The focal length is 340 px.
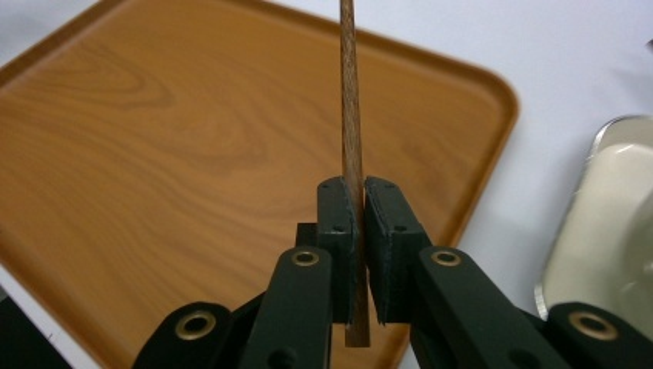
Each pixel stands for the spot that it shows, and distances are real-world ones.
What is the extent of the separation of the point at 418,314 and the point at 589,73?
0.248 metres

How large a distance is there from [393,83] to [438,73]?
33 millimetres

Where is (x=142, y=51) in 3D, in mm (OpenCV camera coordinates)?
(-160, -116, 290)

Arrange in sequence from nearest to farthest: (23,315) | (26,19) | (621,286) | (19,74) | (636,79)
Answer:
(621,286)
(23,315)
(636,79)
(19,74)
(26,19)

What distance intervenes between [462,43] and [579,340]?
0.253m

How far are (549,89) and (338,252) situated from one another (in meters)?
0.226

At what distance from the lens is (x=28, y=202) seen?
0.726ft

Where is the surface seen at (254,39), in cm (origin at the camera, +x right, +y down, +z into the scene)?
(-6.0, -12.3, 28.1)

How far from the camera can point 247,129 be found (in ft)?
0.763

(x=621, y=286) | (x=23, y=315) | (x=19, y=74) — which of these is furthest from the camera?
(x=19, y=74)

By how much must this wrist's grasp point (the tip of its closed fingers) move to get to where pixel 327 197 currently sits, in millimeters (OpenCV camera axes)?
(-8, -3, -20)

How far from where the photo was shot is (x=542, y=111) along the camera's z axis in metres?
0.218

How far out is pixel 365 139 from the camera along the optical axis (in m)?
0.218

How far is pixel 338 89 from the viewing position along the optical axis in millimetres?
242

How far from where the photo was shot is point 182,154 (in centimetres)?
22.8

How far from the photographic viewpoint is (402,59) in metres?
0.249

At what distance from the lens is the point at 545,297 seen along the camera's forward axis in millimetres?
162

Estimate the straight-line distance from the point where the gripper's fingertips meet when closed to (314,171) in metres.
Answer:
0.100

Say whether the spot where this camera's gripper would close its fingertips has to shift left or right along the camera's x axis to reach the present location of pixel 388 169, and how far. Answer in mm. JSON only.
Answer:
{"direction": "right", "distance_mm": 30}

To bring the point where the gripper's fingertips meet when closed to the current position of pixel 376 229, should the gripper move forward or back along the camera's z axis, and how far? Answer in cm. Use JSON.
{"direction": "back", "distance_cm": 2.9}

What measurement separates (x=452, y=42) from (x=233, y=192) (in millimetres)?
201

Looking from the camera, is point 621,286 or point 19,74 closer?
point 621,286

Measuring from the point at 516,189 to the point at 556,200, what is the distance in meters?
0.021

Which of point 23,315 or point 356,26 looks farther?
point 356,26

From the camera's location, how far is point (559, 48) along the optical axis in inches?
9.59

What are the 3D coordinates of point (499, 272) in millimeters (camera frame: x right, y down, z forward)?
(90, 46, 171)

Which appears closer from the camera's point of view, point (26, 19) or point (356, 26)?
point (356, 26)
